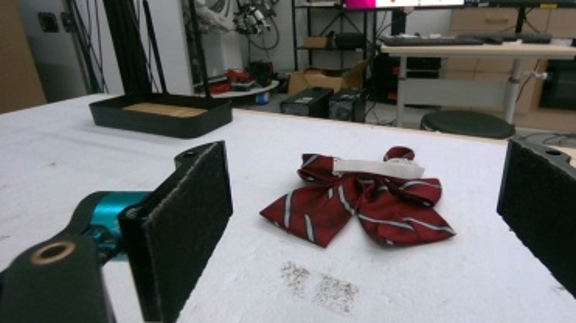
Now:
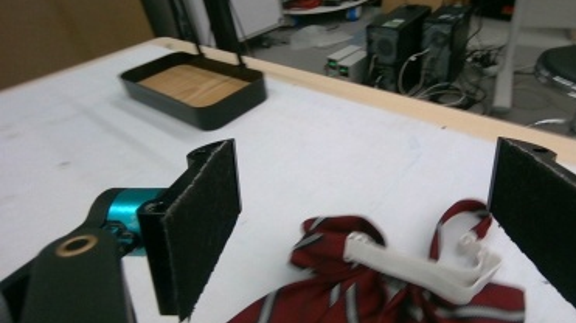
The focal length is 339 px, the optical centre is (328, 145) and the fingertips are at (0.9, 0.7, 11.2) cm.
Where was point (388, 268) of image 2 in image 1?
[362, 169]
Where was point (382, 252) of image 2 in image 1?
[357, 162]
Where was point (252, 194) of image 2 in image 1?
[247, 165]
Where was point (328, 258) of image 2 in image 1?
[323, 171]
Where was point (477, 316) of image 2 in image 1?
[416, 183]
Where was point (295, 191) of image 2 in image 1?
[281, 160]
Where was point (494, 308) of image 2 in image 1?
[425, 182]
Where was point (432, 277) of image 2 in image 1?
[388, 169]
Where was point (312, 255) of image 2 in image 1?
[313, 169]
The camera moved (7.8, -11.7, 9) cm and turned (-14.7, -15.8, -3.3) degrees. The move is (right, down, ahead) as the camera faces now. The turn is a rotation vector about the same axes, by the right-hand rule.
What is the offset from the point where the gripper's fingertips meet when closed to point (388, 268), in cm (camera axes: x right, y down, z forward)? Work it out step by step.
Same point in image 1: (362, 169)
Lens distortion: small
With the camera's turn undone = (362, 169) rotated by (14.7, 15.8, 3.3) degrees = (465, 84)
Shift in y = 84 - 268 = -184 px
Pixels from centre = 84 - 145 = -61 px
Depth = (focal length * move down - pixels from centre * move ahead) / shift = (339 * (-11.7) - (-61) * 9) / (-184) = (-3966.3 - (-549)) / (-184) = -3417.3 / (-184) = 18.6 cm
Right of the camera = (x - centre x) * depth / focal length = (388 - 328) * 18.6 / 339 = 3.3 cm
Down from the camera = (y - centre y) * depth / focal length = (268 - 145) * 18.6 / 339 = 6.7 cm
From the fingertips = (right, down, depth) - fingertips = (3.3, 6.7, 18.6) - (0.9, 0.7, 11.2) = (2.4, 6.0, 7.4) cm
Would closing now pinch that exact spot? no
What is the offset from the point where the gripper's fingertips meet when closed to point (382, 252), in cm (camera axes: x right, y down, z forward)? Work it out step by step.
Same point in image 1: (357, 162)
Lens distortion: small
With the camera's turn undone = (357, 162) rotated by (14.7, 15.8, 3.3) degrees = (460, 76)
Shift in y = 76 - 252 = -176 px
Pixels from centre = 76 - 145 = -69 px
Depth = (focal length * move down - pixels from centre * move ahead) / shift = (339 * (-11.7) - (-69) * 9) / (-176) = (-3966.3 - (-621)) / (-176) = -3345.3 / (-176) = 19.0 cm
Right of the camera = (x - centre x) * depth / focal length = (382 - 328) * 19.0 / 339 = 3.0 cm
Down from the camera = (y - centre y) * depth / focal length = (252 - 145) * 19.0 / 339 = 6.0 cm
From the fingertips = (right, down, depth) - fingertips = (3.0, 6.0, 19.0) - (0.9, 0.7, 11.2) = (2.1, 5.3, 7.8) cm
Would closing now pinch that exact spot? no
